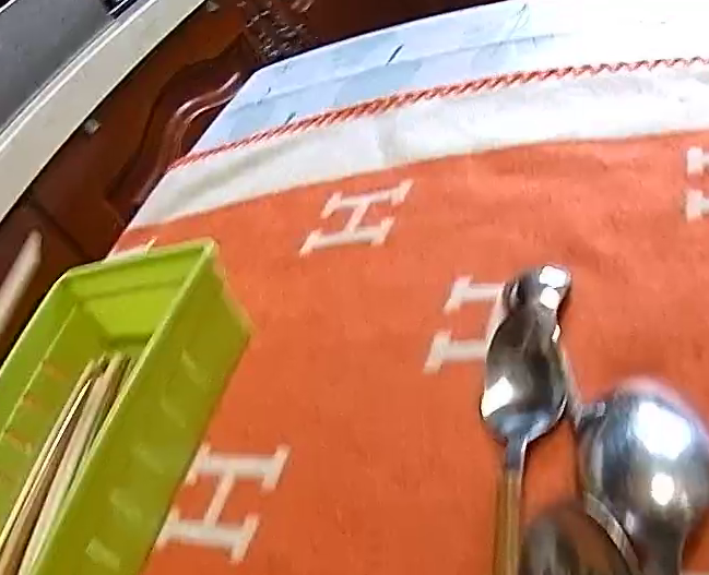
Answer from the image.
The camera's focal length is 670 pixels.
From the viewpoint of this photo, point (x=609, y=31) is 0.367 meters away.
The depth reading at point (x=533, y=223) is 0.264 meters.
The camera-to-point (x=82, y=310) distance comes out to 0.337 meters.
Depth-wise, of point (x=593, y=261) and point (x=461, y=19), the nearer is point (x=593, y=261).
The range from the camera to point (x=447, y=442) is 0.207 meters.
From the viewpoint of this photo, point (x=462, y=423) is 0.210 meters away.
